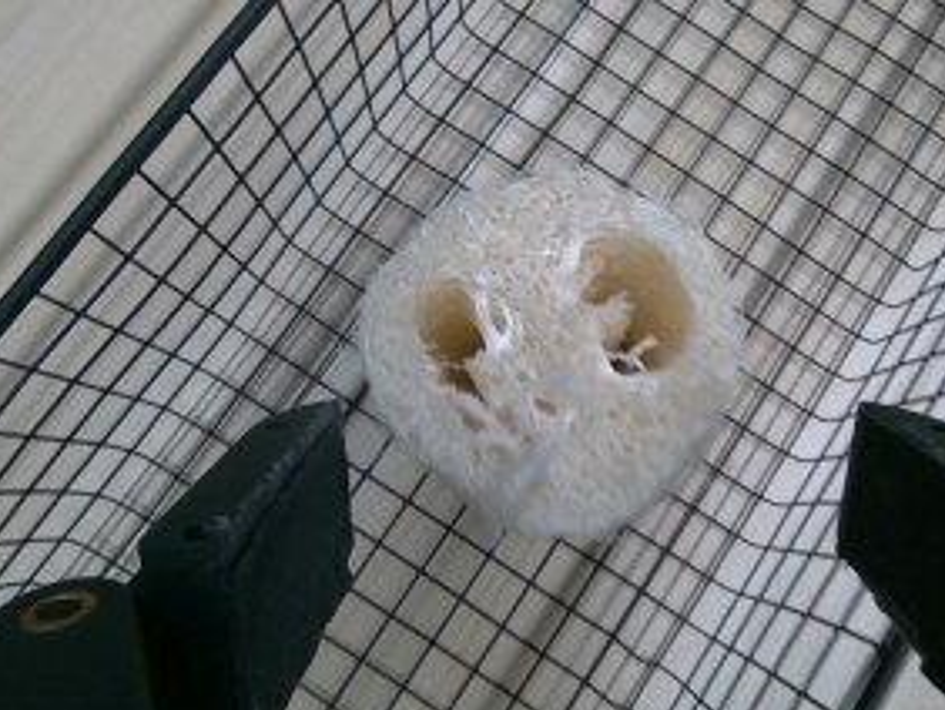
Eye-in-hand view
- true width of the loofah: 5.9 cm
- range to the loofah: 11.3 cm
